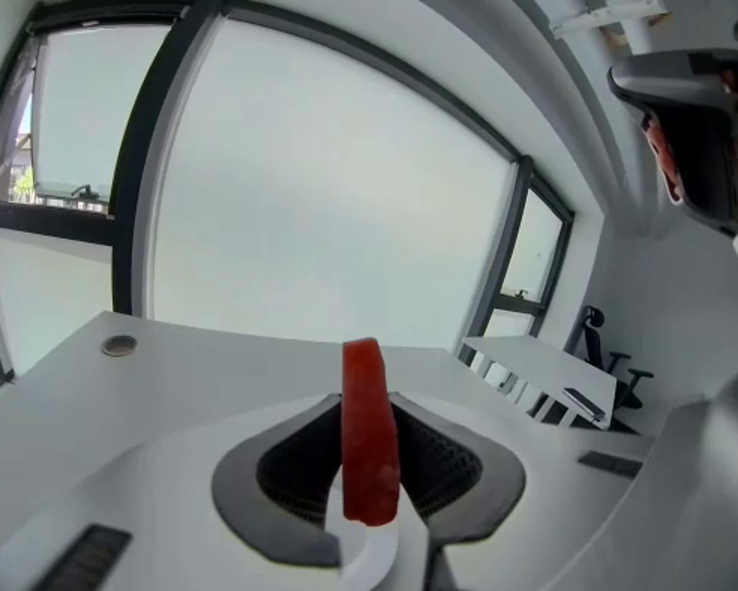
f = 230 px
Determine whether the point at column 482, row 291 is located at a distance greater than 2000mm from the camera. Reply YES or NO.
NO
How far apart, point to point, are the point at column 482, row 291 and the point at column 504, row 324? In millimeters, please. Leave out the unit.
428
Which one is less deep in the scene, the point at column 558, row 204 or the point at column 443, row 248?
point at column 443, row 248
Is the point at column 428, row 305 less than 700mm from the camera? Reply YES or NO.
NO
How far from the camera would you say the point at column 246, row 198 is? In millimeters, please. Leave out the unit.
659
How far is the point at column 504, row 324 from where the picture was taken? In millimeters, please. Leave out the unit.
1485
I'd like the distance from the camera to the point at column 215, row 329. In millimeters, please. Leave out the unit.
751
How far apart, point to point, are the point at column 443, row 248 and the point at column 558, row 204? In millimeters, please. Leave out the unit.
1106
